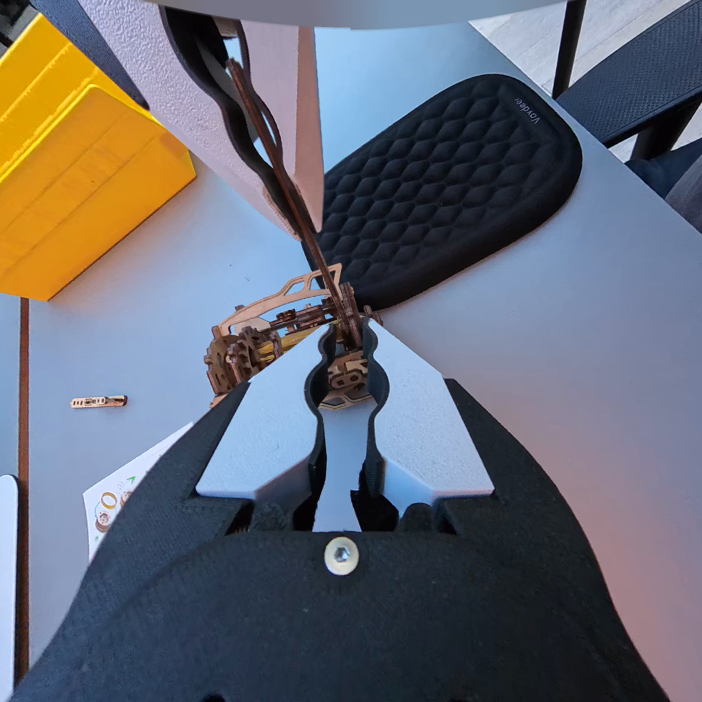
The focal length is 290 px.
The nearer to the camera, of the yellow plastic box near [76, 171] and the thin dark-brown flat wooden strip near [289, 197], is the thin dark-brown flat wooden strip.
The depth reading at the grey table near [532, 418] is 164 millimeters.
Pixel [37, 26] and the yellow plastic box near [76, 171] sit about 206 millimeters from each other.
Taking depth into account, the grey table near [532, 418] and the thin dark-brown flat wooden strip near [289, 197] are 166 millimeters apart.
